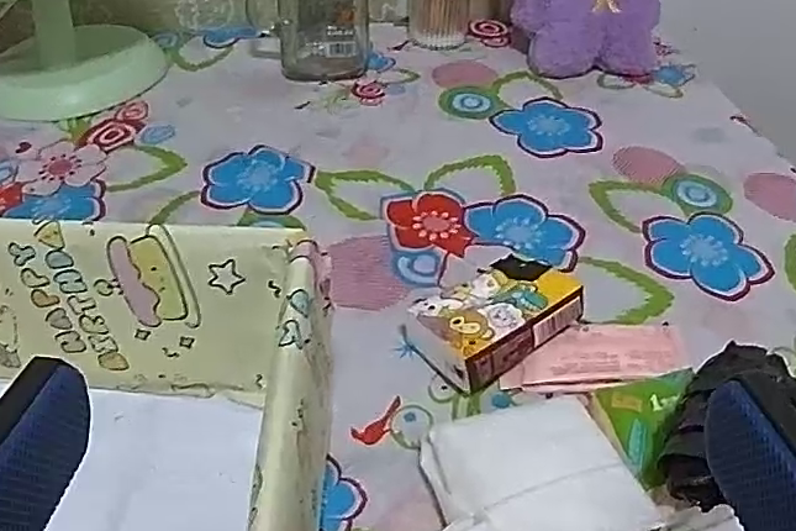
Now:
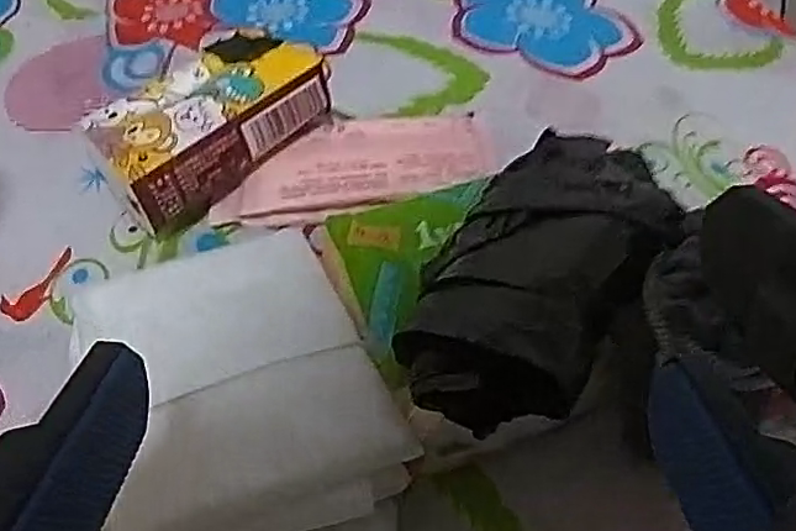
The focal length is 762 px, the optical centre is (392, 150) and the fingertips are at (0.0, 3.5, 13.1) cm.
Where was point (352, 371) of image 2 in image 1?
[623, 479]
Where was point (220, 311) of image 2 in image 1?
[544, 443]
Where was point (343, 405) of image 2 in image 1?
[621, 497]
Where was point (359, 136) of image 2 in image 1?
[598, 336]
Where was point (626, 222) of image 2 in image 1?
[783, 399]
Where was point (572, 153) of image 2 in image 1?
[746, 356]
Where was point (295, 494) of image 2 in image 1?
out of view
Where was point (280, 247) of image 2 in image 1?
[571, 406]
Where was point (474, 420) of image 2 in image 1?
[705, 502]
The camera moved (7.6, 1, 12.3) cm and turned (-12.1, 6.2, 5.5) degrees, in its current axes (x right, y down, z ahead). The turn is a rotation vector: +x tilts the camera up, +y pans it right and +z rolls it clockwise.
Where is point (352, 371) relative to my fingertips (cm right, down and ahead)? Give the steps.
In image 1: (623, 479)
Lens distortion: too large to triangulate
Depth ≈ 16.5 cm
Right of the camera = (x - centre x) × depth / focal length = (352 - 392) × 16.5 / 762 = -0.9 cm
Down from the camera = (y - centre y) × depth / focal length = (371 - 150) × 16.5 / 762 = 4.8 cm
From the fingertips = (right, down, depth) - fingertips = (-0.9, 4.8, 16.5) - (0.0, 3.5, 13.1) = (-0.9, 1.3, 3.4) cm
Between the fingers? no
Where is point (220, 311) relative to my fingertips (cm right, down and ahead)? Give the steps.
In image 1: (544, 443)
Lens distortion: too large to triangulate
Depth ≈ 17.8 cm
Right of the camera ≈ -4.2 cm
Down from the camera ≈ 3.9 cm
From the fingertips = (right, down, depth) - fingertips = (-4.2, 3.9, 17.8) - (0.0, 3.5, 13.1) = (-4.2, 0.4, 4.7) cm
Between the fingers? no
